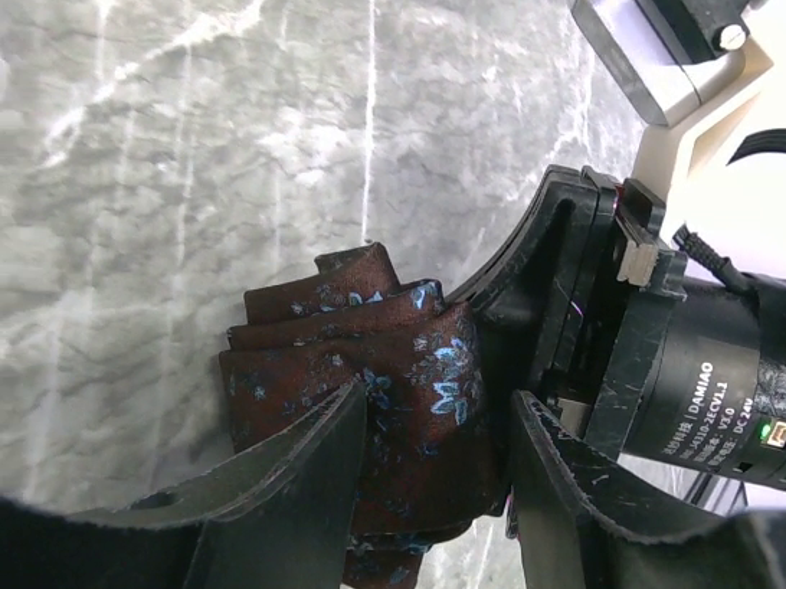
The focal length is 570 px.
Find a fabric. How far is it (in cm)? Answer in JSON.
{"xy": [327, 330], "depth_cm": 14.4}
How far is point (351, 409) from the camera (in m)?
0.131
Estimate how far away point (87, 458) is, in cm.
15.2
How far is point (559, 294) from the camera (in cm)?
14.2
